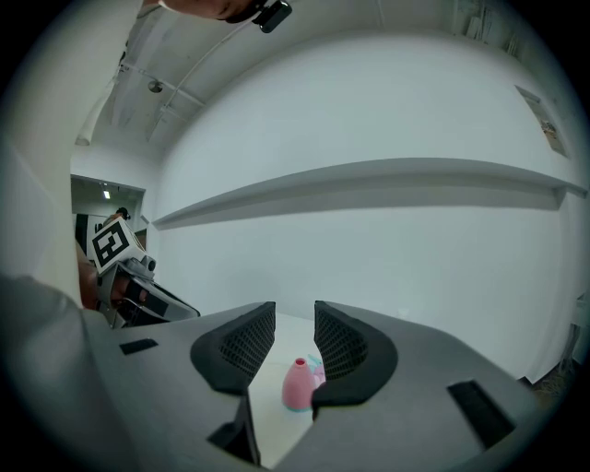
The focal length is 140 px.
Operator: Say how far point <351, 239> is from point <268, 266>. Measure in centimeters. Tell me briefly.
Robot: About 51.3 cm, straight-line.
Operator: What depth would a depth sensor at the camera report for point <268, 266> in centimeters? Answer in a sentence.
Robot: I'd say 85.1 cm.
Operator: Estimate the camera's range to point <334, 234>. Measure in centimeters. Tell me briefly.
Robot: Depth: 68.4 cm.
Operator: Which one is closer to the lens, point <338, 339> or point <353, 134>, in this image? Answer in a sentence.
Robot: Point <338, 339> is the nearer one.
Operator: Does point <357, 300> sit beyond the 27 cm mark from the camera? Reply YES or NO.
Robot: YES.
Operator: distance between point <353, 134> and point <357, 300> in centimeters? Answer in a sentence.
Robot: I get 77.1 cm.
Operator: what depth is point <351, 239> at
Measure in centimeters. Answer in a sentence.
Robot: The depth is 64.2 cm.
